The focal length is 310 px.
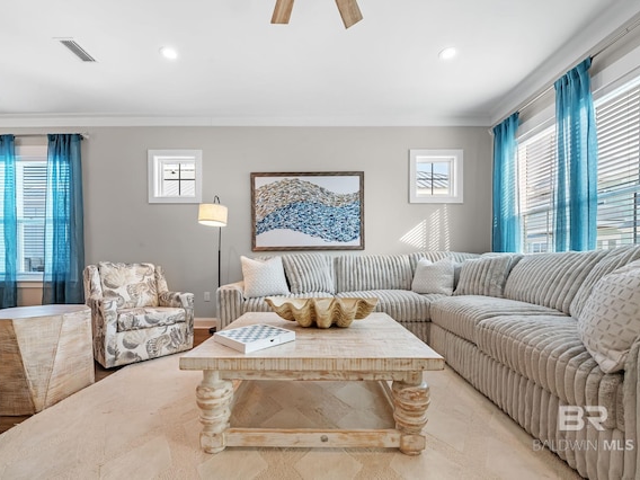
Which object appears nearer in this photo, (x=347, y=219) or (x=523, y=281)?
(x=523, y=281)

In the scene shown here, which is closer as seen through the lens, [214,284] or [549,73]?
[549,73]

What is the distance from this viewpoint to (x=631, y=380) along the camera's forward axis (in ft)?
3.48

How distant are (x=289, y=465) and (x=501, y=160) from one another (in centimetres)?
363

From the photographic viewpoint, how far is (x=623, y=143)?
7.36 feet

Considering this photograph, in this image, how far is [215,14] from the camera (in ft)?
6.88

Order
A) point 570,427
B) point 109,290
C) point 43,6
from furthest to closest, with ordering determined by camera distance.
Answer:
point 109,290 > point 43,6 > point 570,427

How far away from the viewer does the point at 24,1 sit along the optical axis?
1952mm

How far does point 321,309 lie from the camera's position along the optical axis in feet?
5.42

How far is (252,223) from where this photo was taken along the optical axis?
373cm

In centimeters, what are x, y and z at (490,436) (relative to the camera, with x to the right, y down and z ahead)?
(84, 96, 154)

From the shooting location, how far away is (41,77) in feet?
9.30

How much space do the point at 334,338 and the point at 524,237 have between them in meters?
2.86

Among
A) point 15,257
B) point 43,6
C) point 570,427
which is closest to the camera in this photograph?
point 570,427

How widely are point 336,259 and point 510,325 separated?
2033 millimetres

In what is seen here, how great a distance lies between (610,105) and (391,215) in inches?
81.6

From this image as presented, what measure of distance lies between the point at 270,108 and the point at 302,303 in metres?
2.72

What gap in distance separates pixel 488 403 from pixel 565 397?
66cm

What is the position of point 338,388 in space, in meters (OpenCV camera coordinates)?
(0.12, 0.94, 1.97)

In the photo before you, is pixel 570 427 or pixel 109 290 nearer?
pixel 570 427

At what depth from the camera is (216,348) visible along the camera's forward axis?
4.42 feet

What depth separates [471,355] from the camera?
210cm

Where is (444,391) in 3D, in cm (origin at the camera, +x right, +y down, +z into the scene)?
(81, 98, 203)
